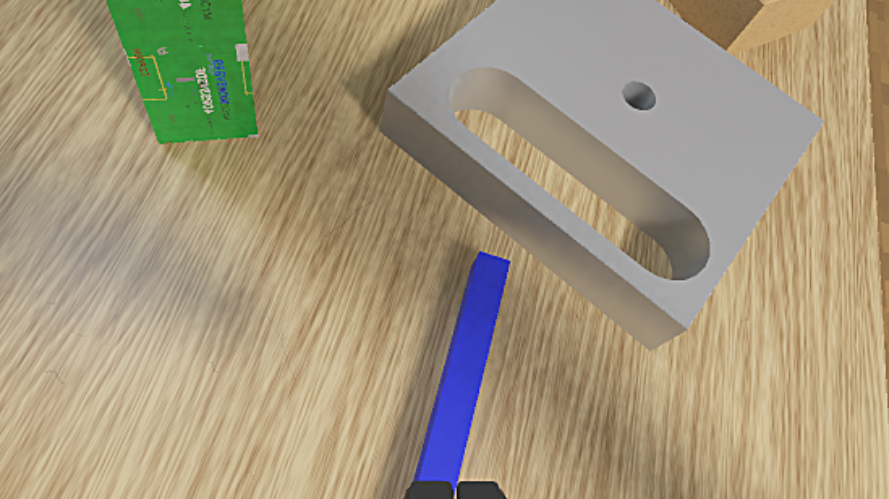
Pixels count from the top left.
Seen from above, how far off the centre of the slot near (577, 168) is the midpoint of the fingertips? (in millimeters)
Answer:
159
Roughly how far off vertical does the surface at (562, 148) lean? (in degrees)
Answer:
0
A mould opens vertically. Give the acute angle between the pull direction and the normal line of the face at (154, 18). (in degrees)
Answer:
90
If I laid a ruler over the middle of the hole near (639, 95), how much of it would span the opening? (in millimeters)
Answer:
17
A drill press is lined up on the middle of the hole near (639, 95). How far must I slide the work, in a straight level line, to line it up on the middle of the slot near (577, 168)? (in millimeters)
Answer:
55
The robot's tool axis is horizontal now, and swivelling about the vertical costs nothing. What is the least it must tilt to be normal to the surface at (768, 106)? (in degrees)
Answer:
90
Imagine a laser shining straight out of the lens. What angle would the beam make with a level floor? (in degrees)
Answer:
62
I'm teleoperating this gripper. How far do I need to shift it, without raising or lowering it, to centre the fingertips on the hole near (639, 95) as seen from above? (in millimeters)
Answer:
213
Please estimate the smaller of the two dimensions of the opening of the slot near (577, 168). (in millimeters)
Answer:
39
